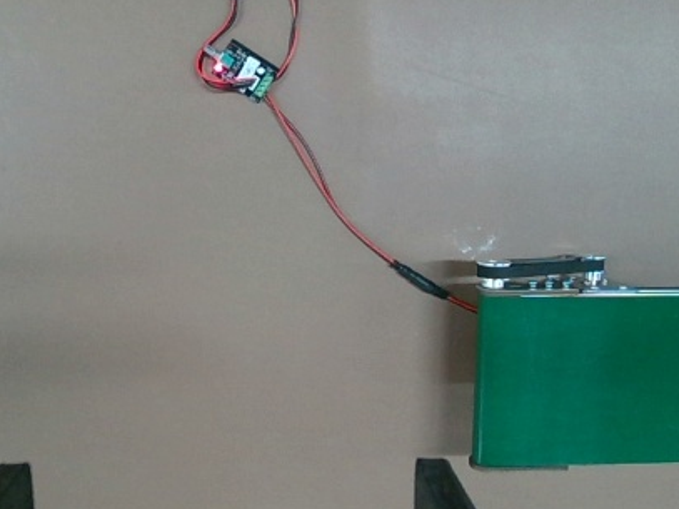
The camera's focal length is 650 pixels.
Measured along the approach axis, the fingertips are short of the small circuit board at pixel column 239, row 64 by 410 mm.
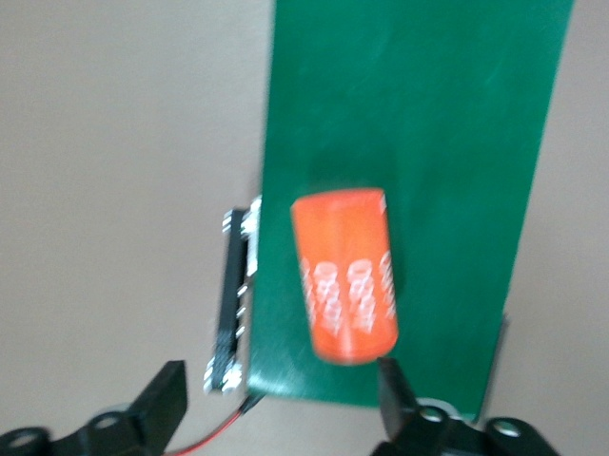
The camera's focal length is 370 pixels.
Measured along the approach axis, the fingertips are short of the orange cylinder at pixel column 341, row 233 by 15 mm.
